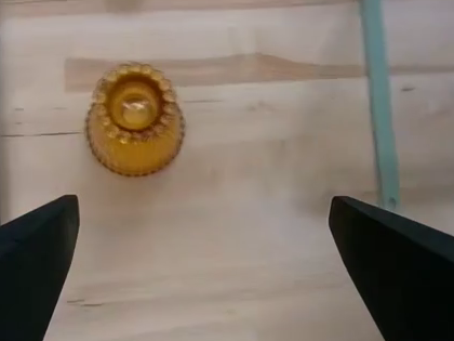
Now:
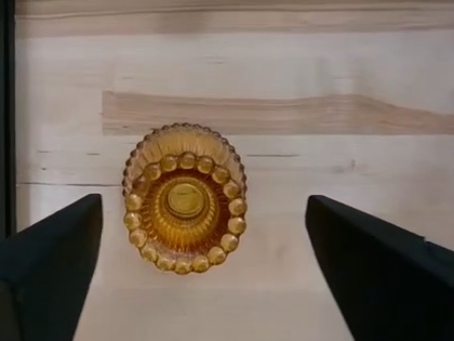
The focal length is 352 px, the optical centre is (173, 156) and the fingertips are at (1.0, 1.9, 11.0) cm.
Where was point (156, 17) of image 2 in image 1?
[103, 1]
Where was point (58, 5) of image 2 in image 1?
out of view
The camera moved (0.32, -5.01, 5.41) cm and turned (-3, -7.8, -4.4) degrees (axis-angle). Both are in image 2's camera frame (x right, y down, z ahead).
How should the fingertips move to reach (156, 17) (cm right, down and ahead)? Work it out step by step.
Match in image 1: (103, 1)
Lens distortion: small
Corrected for the turn = (103, 1) rotated by (3, 7.8, 4.4) degrees = (163, -22)
Shift in y = -22 − 17 = -39 px
Pixels from centre = -22 − 156 = -178 px
Depth = (focal length × move down − pixels from centre × move ahead) / shift = (352 × (-5.01) − (-178) × 5.41) / (-39) = (-1763.52 − (-962.98)) / (-39) = -800.54 / (-39) = 20.5 cm
Right of the camera = (x − centre x) × depth / focal length = (156 − 173) × 20.5 / 352 = -1.0 cm
Down from the camera = (y − centre y) × depth / focal length = (17 − 156) × 20.5 / 352 = -8.1 cm
Offset = (right, down, depth) − fingertips = (-1.0, -8.1, 20.5) − (1.0, 1.9, 11.0) = (-2.0, -10.0, 9.5) cm
Is that point where the fingertips would close? no
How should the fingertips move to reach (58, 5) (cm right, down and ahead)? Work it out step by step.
Match in image 1: out of view, so can't triangulate
Depth by eye ≈ 19.8 cm
Right of the camera = (x − centre x) × depth / focal length = (58 − 173) × 19.8 / 352 = -6.5 cm
Down from the camera = (y − centre y) × depth / focal length = (5 − 156) × 19.8 / 352 = -8.5 cm
Offset = (right, down, depth) − fingertips = (-6.5, -8.5, 19.8) − (1.0, 1.9, 11.0) = (-7.5, -10.4, 8.8) cm
Is that point where the fingertips would close? no
